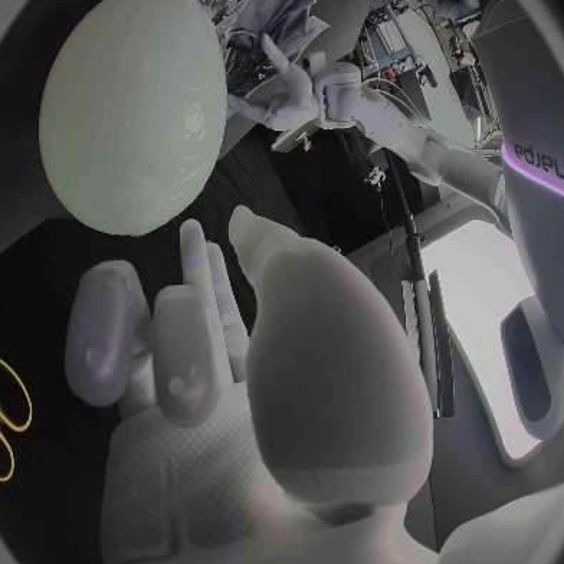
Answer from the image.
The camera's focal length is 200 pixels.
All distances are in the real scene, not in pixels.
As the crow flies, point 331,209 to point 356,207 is 1.2 ft.
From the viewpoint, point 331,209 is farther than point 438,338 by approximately 7.7 ft.
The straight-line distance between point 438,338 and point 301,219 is 8.7 ft.
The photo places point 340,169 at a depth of 8.2 ft.
